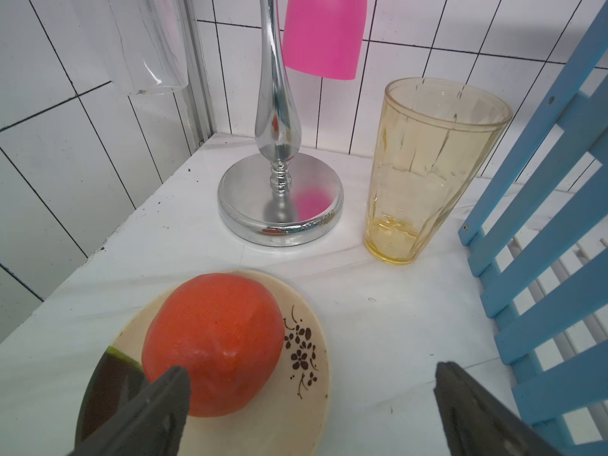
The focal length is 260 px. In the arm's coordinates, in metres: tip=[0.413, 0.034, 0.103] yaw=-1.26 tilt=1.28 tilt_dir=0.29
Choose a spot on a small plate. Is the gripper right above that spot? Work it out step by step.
Small plate: at (276, 425)
Spot straight below the gripper: (290, 426)
Offset right in the image ≈ -0.008 m
Offset up in the image ≈ 0.001 m
Image right, in the arm's axes = (cos(yaw), sin(yaw)) = (cos(-1.26), sin(-1.26)) = (0.306, -0.952)
Image up, in the arm's axes = (-sin(yaw), cos(yaw)) = (0.952, 0.306)
Move = offset right * image right + offset up * image up = -0.008 * (0.306, -0.952) + 0.001 * (0.952, 0.306) = (-0.001, 0.008) m
New position = tip + move = (0.413, 0.034) + (-0.001, 0.008) = (0.412, 0.042) m
Distance to move = sqrt((-0.001)^2 + 0.008^2) = 0.008 m
Lined up (within 0.02 m)? 0.008 < 0.02, so yes
